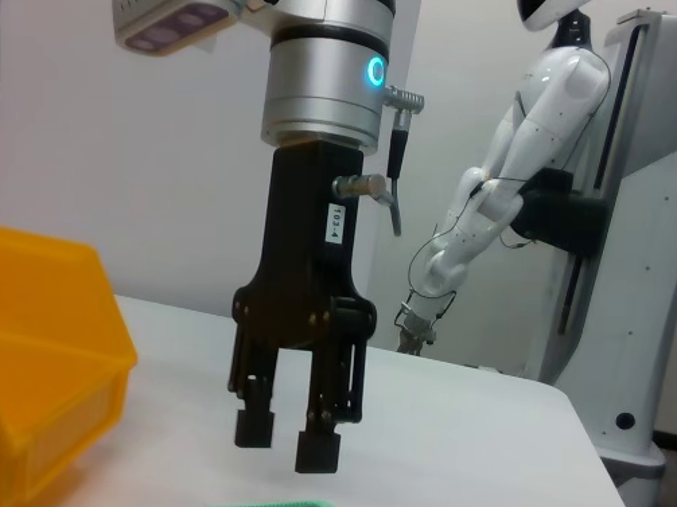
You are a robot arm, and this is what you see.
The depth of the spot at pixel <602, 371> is seven feet.
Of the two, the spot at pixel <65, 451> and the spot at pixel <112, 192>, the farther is the spot at pixel <112, 192>.
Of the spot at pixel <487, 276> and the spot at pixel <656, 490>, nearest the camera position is the spot at pixel <656, 490>.
